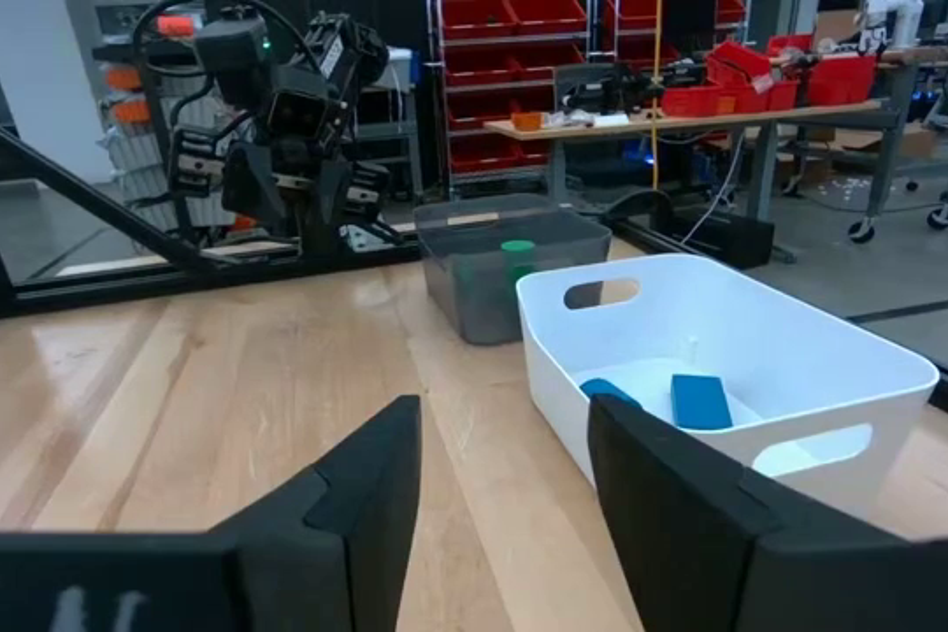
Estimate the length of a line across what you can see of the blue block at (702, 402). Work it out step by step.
True span ≈ 3.0 cm
Edge pixels: (673, 402), (725, 402)
Span in the image = 725 - 673 = 52 px
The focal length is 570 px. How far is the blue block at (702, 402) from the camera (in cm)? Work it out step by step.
Depth = focal length · true span / span in the image = 570 · 3.0 / 52 = 32.9 cm
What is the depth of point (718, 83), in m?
2.478
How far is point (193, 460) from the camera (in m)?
0.353
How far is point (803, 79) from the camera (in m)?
2.428
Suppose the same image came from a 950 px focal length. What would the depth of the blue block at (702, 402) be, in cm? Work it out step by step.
Depth = focal length · true span / span in the image = 950 · 3.0 / 52 = 54.8 cm
